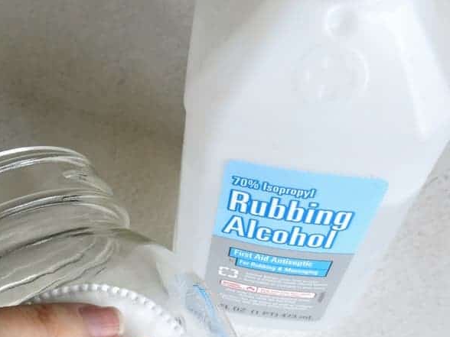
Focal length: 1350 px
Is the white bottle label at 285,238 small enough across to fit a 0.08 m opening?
Yes
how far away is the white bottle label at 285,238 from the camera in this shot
The white bottle label at 285,238 sits about 0.446 m away.
